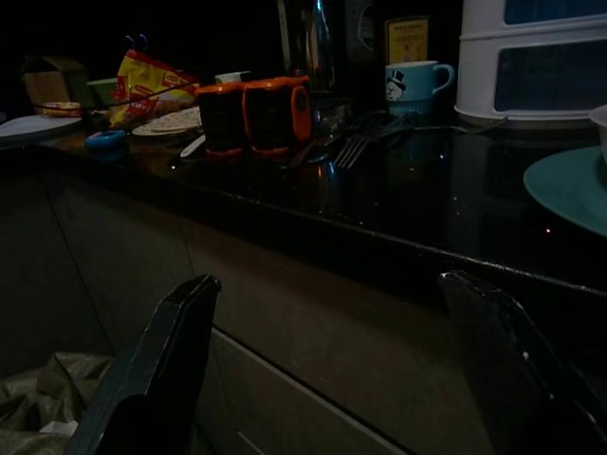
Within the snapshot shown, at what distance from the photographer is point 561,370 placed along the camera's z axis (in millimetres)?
68

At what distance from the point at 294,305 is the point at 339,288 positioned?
0.259ft

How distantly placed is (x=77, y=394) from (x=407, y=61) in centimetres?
89.3

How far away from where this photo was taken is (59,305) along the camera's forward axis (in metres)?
0.947

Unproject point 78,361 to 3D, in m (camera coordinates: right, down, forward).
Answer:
(-0.522, 0.308, 0.882)

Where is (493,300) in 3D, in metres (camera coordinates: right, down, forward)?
(0.041, 0.016, 0.084)

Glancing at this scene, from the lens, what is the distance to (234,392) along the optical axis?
2.076 feet

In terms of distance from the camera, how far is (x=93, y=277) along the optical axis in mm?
919

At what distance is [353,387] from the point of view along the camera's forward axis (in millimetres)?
396

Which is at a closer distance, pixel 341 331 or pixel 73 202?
pixel 341 331

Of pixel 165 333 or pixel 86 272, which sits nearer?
pixel 165 333

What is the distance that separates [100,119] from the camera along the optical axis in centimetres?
98.2

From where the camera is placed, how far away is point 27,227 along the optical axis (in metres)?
0.880

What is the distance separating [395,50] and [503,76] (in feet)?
0.783

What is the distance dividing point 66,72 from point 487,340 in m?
1.347

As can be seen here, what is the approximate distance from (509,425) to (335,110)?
0.561m

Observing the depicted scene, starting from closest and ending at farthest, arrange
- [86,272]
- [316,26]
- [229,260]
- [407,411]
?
[407,411] → [229,260] → [316,26] → [86,272]

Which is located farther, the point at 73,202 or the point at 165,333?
the point at 73,202

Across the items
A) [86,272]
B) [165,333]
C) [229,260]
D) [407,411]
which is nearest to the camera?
[165,333]

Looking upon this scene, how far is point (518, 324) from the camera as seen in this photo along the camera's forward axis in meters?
0.077

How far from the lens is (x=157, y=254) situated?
61.8cm

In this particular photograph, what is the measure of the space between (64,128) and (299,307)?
33.45 inches

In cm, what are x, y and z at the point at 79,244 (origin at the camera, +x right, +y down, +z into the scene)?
(-52.8, 4.0, 89.6)
